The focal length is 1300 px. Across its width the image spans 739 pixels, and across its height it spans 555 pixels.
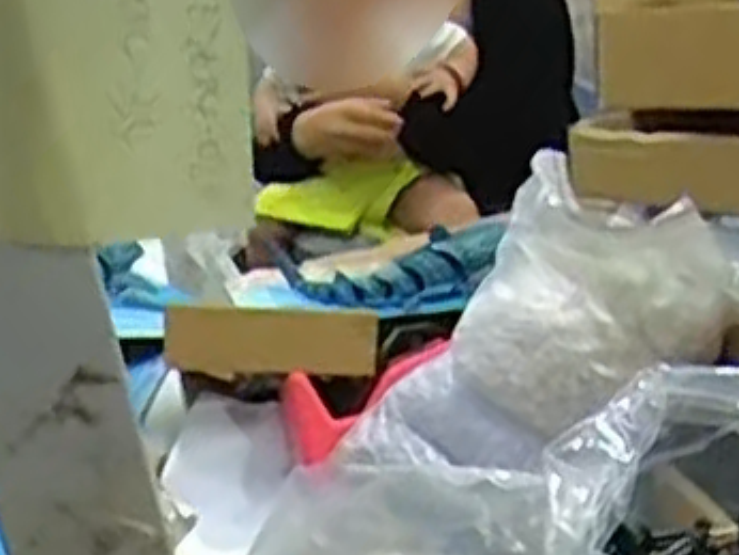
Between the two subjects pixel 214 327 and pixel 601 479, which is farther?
pixel 214 327

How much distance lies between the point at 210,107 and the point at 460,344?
0.651 m

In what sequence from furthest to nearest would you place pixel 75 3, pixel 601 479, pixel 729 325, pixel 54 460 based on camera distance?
1. pixel 729 325
2. pixel 601 479
3. pixel 54 460
4. pixel 75 3

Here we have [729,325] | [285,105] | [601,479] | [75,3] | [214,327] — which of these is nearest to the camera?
[75,3]

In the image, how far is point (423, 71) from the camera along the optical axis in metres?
1.597

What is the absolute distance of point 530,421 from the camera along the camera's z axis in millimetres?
902

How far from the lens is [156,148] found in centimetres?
30.3

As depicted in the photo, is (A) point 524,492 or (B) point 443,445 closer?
(A) point 524,492

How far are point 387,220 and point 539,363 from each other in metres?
0.822

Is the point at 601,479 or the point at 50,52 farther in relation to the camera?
the point at 601,479

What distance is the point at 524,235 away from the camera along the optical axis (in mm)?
965

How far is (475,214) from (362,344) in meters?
0.657

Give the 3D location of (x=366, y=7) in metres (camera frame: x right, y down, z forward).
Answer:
(-0.004, -0.308, 1.496)

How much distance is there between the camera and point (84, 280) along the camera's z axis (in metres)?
0.307

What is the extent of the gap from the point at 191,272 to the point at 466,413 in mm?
1431

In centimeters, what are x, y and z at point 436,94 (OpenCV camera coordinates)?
(8.2, -22.2, 159.0)

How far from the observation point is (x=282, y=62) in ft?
5.772

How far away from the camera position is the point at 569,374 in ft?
2.886

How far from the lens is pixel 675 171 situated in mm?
950

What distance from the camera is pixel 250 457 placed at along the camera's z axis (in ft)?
3.433

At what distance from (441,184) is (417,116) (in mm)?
95

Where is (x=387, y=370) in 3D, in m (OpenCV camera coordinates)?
(0.015, 0.076, 1.055)

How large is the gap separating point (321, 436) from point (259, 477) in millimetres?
62
